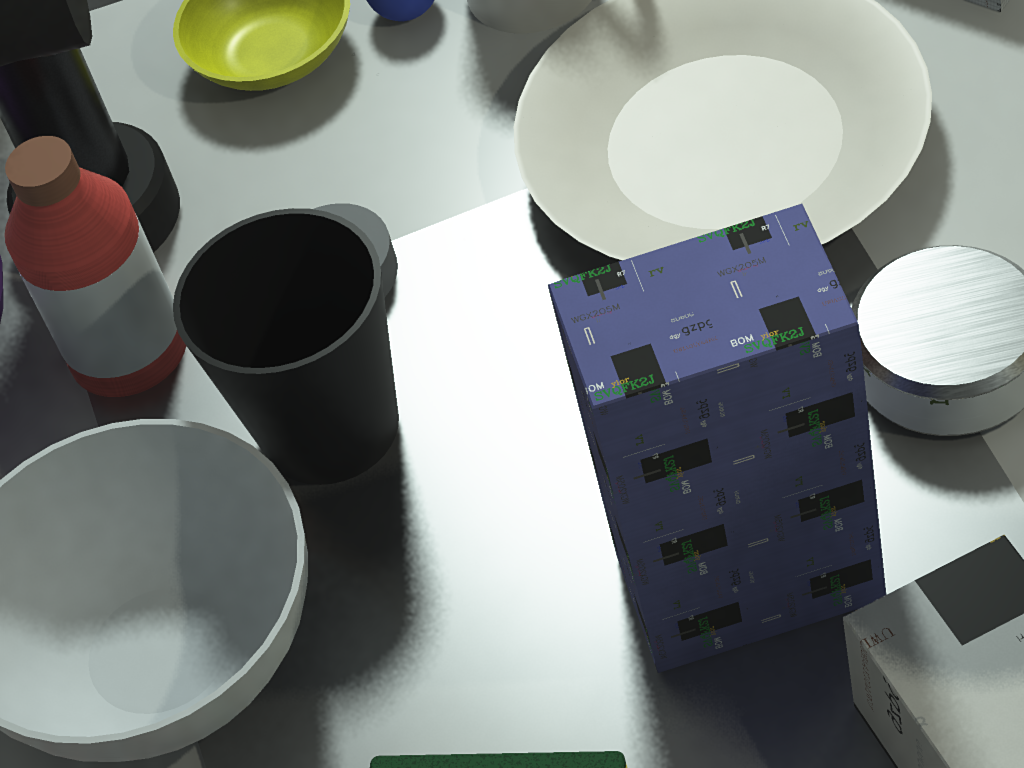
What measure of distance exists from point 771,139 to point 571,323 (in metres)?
0.316

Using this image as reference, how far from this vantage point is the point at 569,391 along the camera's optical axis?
1.111 m

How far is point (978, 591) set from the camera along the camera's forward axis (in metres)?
0.930

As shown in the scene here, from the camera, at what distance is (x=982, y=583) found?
0.932 metres

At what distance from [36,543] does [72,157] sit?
17.0 cm

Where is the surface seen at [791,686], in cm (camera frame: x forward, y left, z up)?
(99.9, -11.4, -12.3)

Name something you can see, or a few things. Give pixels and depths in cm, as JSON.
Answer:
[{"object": "bowl", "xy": [143, 588], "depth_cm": 108.0}, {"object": "can", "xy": [944, 340], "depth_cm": 104.8}]

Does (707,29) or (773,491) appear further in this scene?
(707,29)

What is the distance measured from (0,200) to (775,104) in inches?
15.64

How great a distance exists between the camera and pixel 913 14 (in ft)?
4.004

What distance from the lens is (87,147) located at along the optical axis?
45.77 inches

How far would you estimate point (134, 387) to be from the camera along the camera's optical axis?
1.152m

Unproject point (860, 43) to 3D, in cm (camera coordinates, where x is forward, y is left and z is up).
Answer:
(119.0, -16.9, 16.6)

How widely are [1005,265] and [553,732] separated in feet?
0.933

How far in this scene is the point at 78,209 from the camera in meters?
1.078

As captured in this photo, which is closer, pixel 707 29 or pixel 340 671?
pixel 340 671

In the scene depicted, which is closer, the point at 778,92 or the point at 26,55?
the point at 26,55

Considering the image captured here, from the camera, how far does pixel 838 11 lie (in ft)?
3.942
